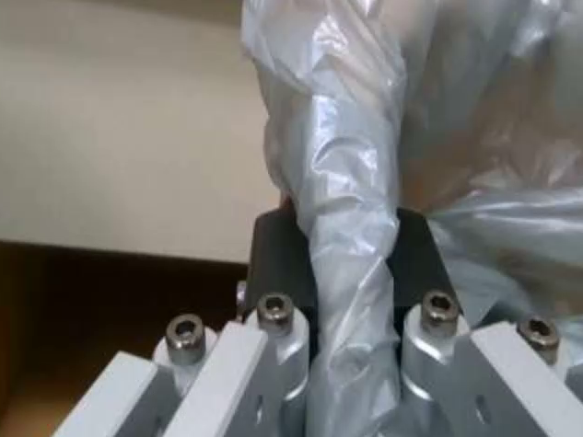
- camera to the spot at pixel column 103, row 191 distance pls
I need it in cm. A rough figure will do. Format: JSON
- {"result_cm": 29}
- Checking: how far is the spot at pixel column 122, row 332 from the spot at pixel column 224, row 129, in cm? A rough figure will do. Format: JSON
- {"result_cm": 36}
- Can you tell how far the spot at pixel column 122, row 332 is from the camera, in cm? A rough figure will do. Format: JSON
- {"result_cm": 57}
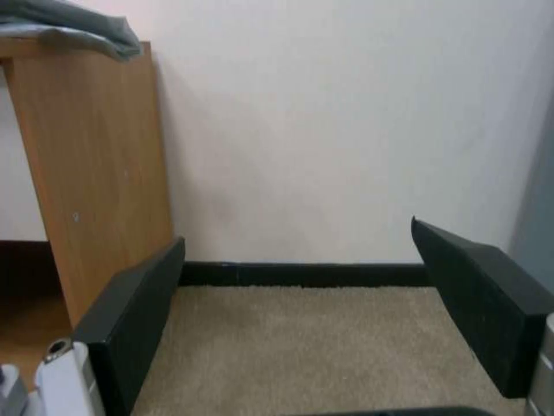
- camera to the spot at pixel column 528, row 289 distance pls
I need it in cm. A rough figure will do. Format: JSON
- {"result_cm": 8}
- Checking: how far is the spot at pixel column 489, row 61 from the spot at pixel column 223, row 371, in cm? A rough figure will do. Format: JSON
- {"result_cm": 73}
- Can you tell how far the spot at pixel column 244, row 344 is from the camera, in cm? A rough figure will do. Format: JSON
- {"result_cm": 61}
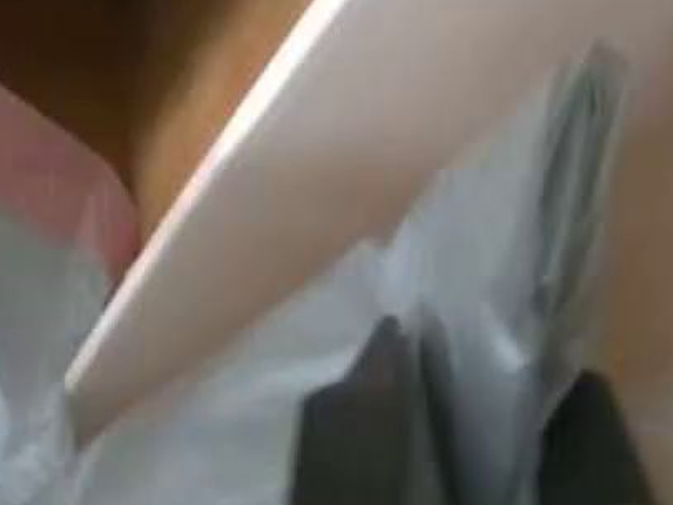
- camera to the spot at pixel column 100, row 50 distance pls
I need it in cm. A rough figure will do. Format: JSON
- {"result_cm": 72}
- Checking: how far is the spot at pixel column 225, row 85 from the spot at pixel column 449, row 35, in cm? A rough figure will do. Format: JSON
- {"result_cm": 44}
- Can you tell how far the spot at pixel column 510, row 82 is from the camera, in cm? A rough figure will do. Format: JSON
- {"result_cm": 19}
